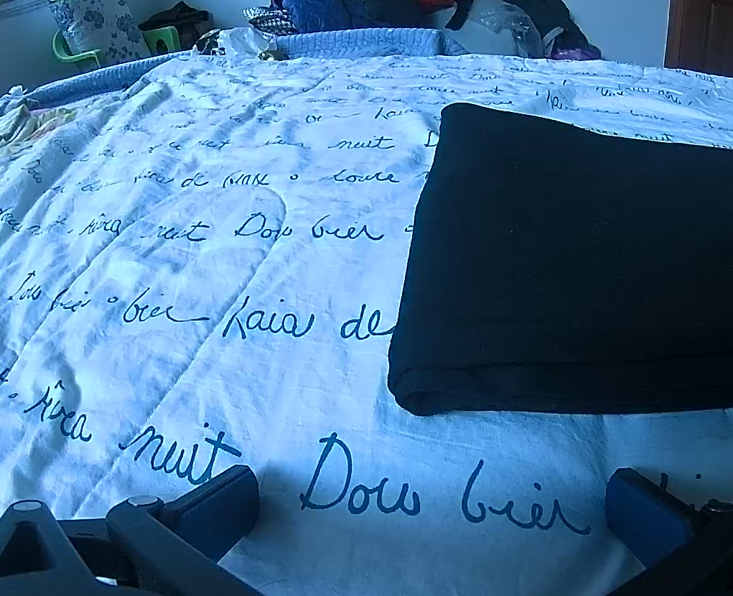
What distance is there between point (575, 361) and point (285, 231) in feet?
0.535

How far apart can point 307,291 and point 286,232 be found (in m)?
0.056

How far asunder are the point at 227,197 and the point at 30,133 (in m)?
0.808

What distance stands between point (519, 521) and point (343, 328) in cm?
9.7

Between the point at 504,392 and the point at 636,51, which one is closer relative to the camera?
the point at 504,392

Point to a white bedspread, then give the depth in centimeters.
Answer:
[156,298], 23.3 centimeters

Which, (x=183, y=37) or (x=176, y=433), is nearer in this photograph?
(x=176, y=433)

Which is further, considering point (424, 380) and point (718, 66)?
point (718, 66)

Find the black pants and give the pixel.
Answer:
(666, 269)

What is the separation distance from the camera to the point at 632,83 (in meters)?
0.511

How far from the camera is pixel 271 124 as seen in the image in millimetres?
437

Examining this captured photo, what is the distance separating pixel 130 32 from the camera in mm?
2113

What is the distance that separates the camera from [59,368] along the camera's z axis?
0.662ft

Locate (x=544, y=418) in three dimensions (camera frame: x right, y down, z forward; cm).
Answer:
(5.2, 3.5, 15.0)

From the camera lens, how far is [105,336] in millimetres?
215

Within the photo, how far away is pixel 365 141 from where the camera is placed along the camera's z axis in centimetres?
37.0

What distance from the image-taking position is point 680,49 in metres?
1.826

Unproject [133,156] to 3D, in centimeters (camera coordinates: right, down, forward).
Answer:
(-20.4, -12.4, 42.7)

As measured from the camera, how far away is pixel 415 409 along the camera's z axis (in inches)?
6.12
